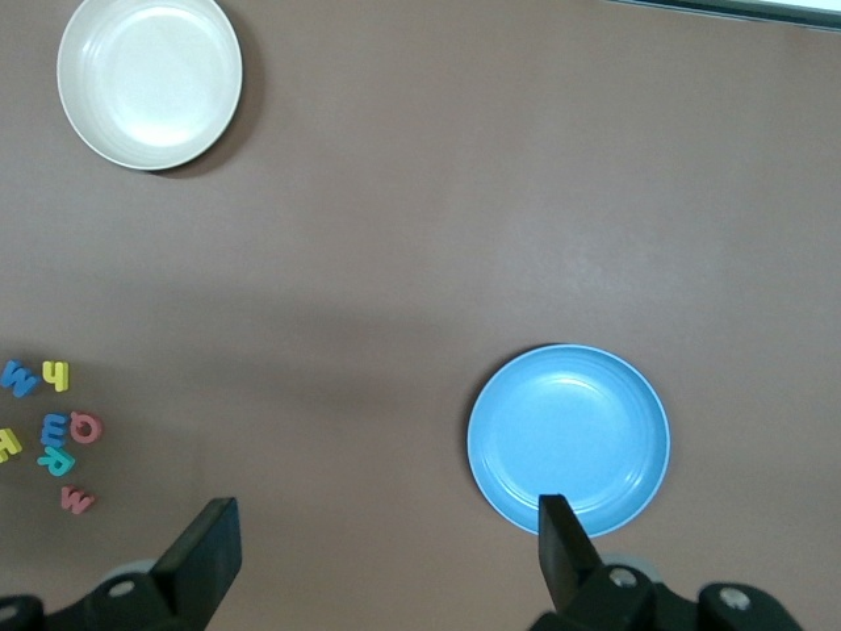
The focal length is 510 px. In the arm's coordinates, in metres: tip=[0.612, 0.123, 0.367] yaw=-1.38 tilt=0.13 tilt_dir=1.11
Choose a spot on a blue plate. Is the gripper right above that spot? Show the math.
Blue plate: at (568, 421)
Going straight down, the gripper lands at: (446, 361)
Gap right in the image: about 0.124 m
Gap up in the image: about -0.061 m
Image right, in the arm's axes = (cos(yaw), sin(yaw)) = (cos(-1.38), sin(-1.38)) = (0.190, -0.982)
Image up, in the arm's axes = (-sin(yaw), cos(yaw)) = (0.982, 0.190)
Move = gap right * image right + gap up * image up = 0.124 * (0.190, -0.982) + (-0.061) * (0.982, 0.190) = (-0.036, -0.133) m
Goal = tip + move = (0.612, 0.123) + (-0.036, -0.133) = (0.576, -0.010) m
Length of the move = sqrt((-0.036)^2 + (-0.133)^2) = 0.138 m
Lined up (within 0.02 m)? 0.138 >= 0.02, so no
